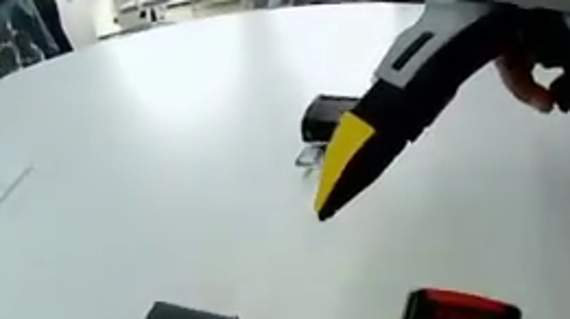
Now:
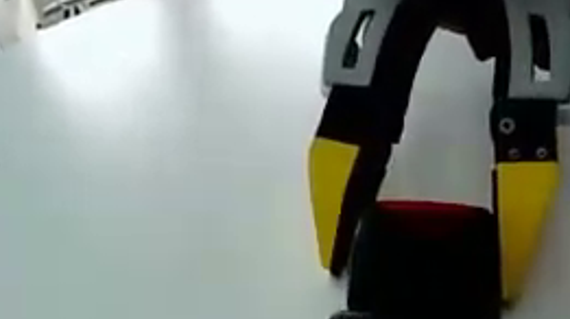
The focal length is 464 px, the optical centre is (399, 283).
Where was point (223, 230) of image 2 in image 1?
[151, 234]
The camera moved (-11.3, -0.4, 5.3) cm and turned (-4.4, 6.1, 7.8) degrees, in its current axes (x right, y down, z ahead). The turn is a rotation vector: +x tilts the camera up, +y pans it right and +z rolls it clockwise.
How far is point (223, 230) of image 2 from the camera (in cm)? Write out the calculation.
In image 1: (151, 234)
Lens distortion: too large to triangulate
Depth by eye: about 19.3 cm
